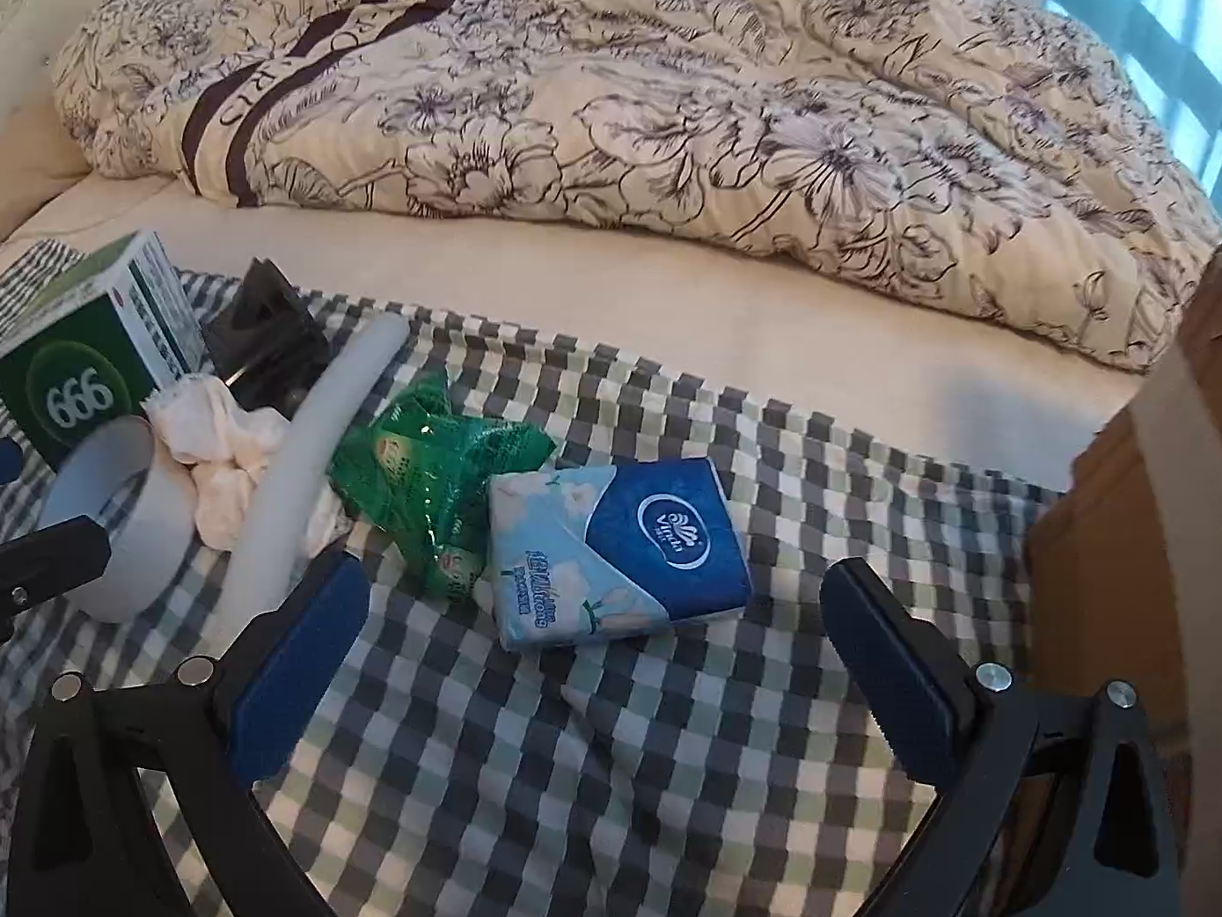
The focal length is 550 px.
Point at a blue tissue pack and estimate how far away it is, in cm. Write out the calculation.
Position in the image: (600, 549)
Endpoints: (488, 565), (739, 537)
Apparent size = √((739 − 488)² + (565 − 537)²) = 253 px
Actual size ≈ 7.5 cm
Distance = focal length × actual size / apparent size = 550 × 7.5 / 253 = 16.3 cm
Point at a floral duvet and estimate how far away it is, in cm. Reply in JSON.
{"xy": [420, 41], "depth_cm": 44.6}
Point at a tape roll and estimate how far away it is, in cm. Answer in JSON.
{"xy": [150, 541], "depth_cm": 13.6}
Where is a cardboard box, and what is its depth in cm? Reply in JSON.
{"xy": [141, 343], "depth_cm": 16.5}
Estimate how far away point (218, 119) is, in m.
0.373
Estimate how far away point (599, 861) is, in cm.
10.5
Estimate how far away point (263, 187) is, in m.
0.367
